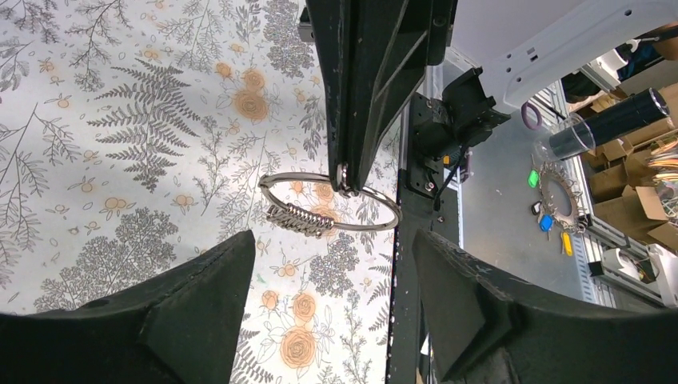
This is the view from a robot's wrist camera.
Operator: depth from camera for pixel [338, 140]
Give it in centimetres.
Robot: About 13.6 cm.
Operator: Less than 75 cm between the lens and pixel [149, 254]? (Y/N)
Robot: Y
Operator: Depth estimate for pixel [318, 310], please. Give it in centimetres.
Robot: Roughly 38.1 cm.
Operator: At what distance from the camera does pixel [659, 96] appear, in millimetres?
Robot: Close to 684 mm.
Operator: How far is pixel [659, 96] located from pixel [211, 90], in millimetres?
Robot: Roughly 844 mm in a straight line.
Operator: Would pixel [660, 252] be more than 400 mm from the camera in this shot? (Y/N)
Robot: Y
